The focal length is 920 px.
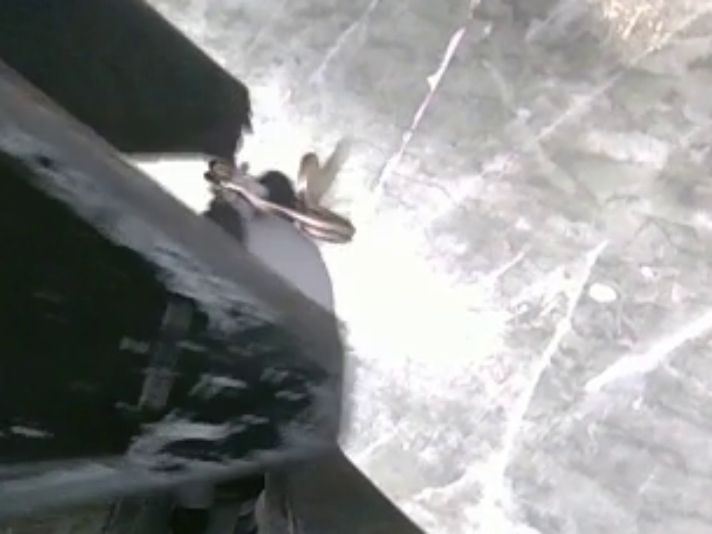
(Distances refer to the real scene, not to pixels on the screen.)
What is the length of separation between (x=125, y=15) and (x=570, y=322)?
213 millimetres

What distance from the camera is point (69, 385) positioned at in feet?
0.23

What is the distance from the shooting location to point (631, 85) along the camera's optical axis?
30.7 centimetres

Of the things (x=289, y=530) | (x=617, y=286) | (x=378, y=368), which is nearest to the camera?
(x=289, y=530)

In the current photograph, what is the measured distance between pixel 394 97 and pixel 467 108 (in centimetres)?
2.7

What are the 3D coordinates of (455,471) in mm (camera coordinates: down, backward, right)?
(74, -336, 35)

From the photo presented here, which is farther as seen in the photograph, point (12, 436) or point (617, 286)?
point (617, 286)

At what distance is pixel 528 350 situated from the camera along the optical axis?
1.062ft

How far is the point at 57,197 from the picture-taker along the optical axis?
2.47 inches

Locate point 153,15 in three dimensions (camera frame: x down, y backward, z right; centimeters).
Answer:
(-4.1, -14.6, -3.3)

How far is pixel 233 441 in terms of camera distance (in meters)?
0.08

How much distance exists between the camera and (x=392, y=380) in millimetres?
342

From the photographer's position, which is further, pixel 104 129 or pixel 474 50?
pixel 474 50

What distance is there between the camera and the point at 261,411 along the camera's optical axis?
0.08m

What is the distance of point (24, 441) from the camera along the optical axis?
72 millimetres

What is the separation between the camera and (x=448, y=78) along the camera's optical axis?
327 mm

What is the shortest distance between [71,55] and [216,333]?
8.8cm

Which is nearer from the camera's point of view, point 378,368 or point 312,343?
point 312,343

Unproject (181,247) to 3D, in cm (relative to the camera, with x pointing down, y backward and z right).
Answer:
(-0.1, -6.8, -1.3)

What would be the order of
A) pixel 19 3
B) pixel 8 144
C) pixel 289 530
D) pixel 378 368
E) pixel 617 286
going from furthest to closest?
pixel 378 368, pixel 617 286, pixel 19 3, pixel 289 530, pixel 8 144

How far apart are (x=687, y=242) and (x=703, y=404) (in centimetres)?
5.2

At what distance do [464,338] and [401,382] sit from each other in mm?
29

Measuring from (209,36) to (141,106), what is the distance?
219 millimetres
